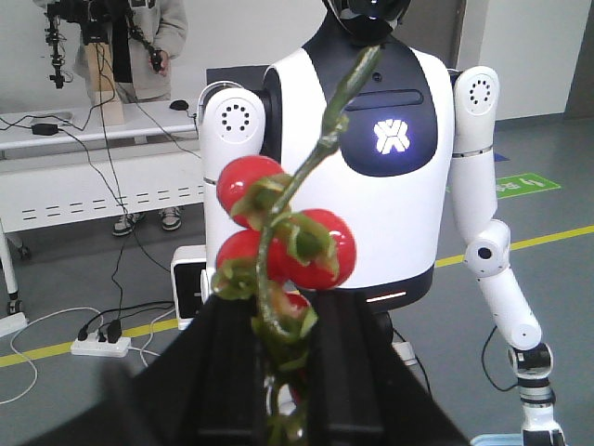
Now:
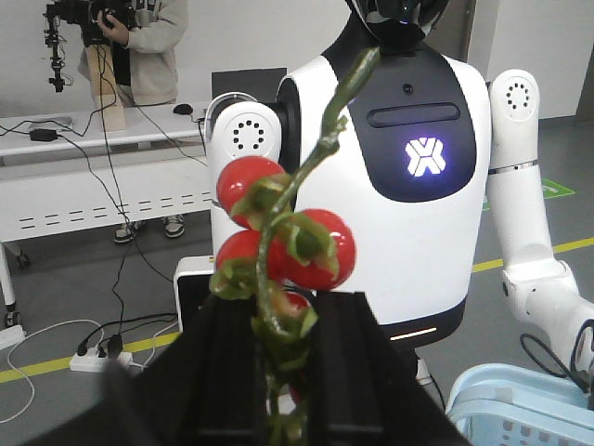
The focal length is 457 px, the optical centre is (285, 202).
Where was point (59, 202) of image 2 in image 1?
[60, 193]
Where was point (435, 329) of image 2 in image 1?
[405, 293]
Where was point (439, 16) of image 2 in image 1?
[404, 11]
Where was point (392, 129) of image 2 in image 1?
[362, 112]
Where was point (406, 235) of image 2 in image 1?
[375, 206]
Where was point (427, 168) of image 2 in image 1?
[393, 147]
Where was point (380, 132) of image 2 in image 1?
[351, 114]
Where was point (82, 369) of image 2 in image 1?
[82, 353]
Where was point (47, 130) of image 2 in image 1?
[49, 124]
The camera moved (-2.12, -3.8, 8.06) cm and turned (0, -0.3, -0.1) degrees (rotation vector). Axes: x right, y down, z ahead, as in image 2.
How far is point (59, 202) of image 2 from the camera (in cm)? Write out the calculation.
Match in image 1: (60, 193)
Lens distortion: small
Without the rotation = (60, 193) rotated by (0, 0.3, 0.1) degrees = (63, 193)
Shift in y = 193 − 202 = -9 px, too small to triangulate
Depth ≈ 199.7 cm
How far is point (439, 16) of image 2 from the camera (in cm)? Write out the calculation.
Match in image 1: (404, 11)
Lens distortion: small
Without the rotation = (404, 11) rotated by (0, 0.3, 0.1) degrees = (407, 11)
Shift in x = 407 − 439 = -32 px
Pixels from centre = 407 − 285 = 122 px
Depth = (focal length × move right − pixels from centre × move ahead) ÷ shift = (457 × (-2.12) − 122 × 8.06) ÷ (-32) = (-968.84 − 983.32) ÷ (-32) = -1952.16 ÷ (-32) = 61.0 cm
